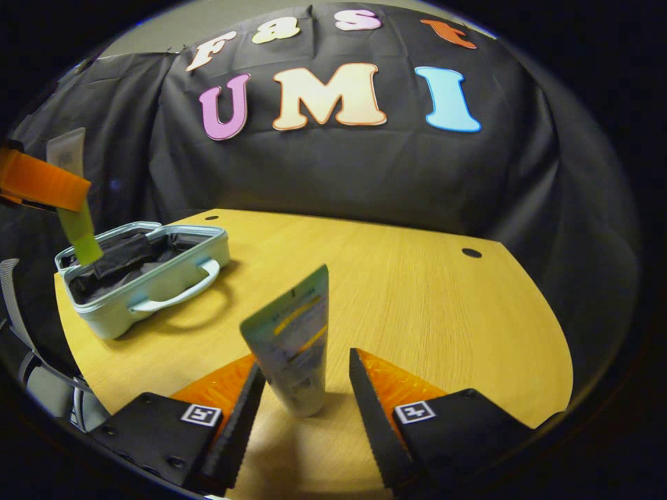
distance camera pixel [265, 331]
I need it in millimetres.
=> Close to 79 millimetres.
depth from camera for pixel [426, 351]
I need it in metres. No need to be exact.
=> That's 0.23 metres.
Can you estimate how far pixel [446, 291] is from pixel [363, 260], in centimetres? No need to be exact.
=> That's roughly 19 centimetres.
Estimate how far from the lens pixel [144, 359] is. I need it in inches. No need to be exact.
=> The depth is 7 inches.
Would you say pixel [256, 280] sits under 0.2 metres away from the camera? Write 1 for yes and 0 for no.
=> 0
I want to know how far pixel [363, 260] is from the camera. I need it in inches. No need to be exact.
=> Approximately 18 inches.
